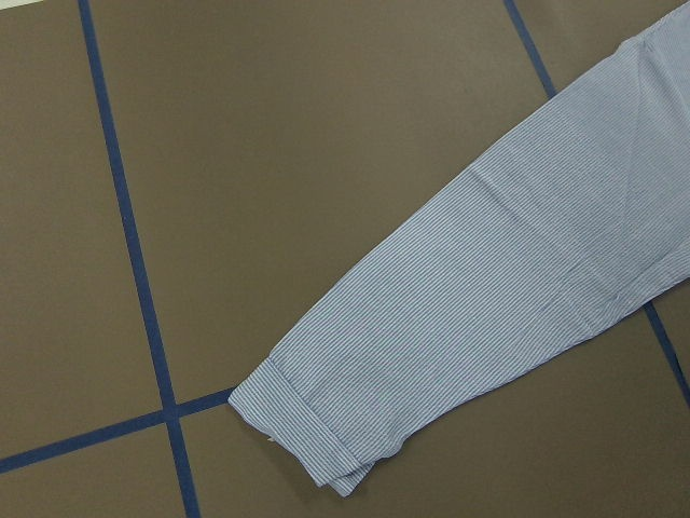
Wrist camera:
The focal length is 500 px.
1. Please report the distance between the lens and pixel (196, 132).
Approximately 44.0 centimetres
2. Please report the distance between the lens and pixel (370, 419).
Approximately 38.2 centimetres
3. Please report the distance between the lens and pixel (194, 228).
Approximately 41.8 centimetres
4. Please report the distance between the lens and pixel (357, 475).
Approximately 37.3 centimetres
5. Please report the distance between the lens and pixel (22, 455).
Approximately 36.5 centimetres
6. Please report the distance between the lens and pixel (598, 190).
Approximately 44.8 centimetres
